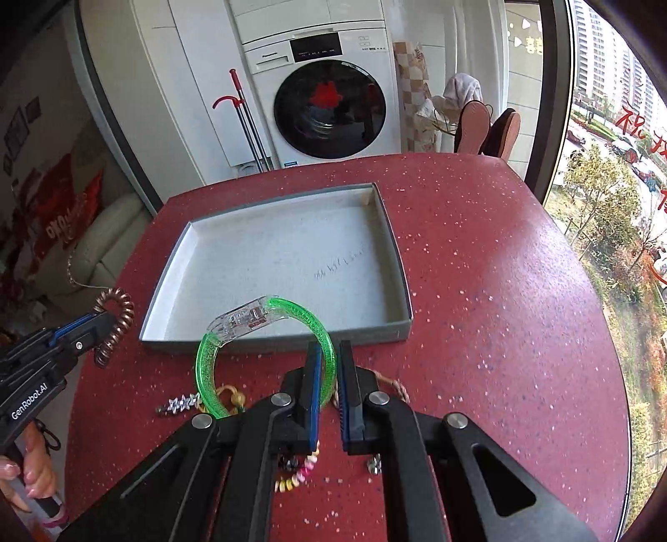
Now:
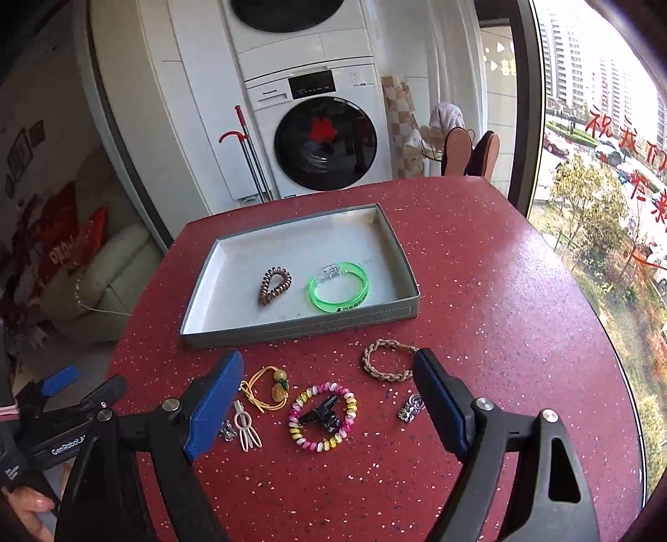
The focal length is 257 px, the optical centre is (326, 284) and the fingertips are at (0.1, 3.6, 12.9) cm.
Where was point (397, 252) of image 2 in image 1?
[391, 249]
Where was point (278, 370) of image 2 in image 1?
[236, 392]
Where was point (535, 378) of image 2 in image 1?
[537, 430]
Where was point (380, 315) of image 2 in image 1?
[361, 336]
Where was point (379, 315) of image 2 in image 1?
[359, 336]
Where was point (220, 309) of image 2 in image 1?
[185, 307]
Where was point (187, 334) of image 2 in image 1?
[144, 341]
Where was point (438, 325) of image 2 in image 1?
[433, 352]
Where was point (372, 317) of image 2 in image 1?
[351, 339]
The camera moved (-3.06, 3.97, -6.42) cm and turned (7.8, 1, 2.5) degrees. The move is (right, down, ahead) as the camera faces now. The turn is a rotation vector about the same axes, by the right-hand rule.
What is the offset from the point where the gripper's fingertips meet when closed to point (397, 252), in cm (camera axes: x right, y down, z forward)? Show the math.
Match in image 1: (391, 249)
Lens distortion: small
With the camera's turn undone = (391, 249) rotated by (-7.8, -1, -2.5) degrees = (385, 282)
Disparity in y = 282 − 252 = 30 px
Pixels from centre = 282 − 284 = -2 px
Depth = (focal length × move down − pixels from centre × move ahead) ÷ disparity = (257 × 3.97 − (-2) × (-6.42)) ÷ 30 = (1020.29 − 12.84) ÷ 30 = 1007.45 ÷ 30 = 33.6 cm
Right of the camera ≈ 9.6 cm
Down from the camera ≈ -4.4 cm
Offset = (right, down, depth) − fingertips = (9.6, -4.4, 33.6) − (0.1, 3.6, 12.9) = (9.5, -8.0, 20.7) cm
Would the fingertips close on that exact spot? no
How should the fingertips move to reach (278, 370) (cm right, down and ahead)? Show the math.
Match in image 1: (236, 392)
Lens distortion: too large to triangulate
Estimated depth ≈ 25.7 cm
Right of the camera ≈ -5.1 cm
Down from the camera ≈ 9.0 cm
Offset = (right, down, depth) − fingertips = (-5.1, 9.0, 25.7) − (0.1, 3.6, 12.9) = (-5.2, 5.4, 12.8) cm
Would the fingertips close on that exact spot? no
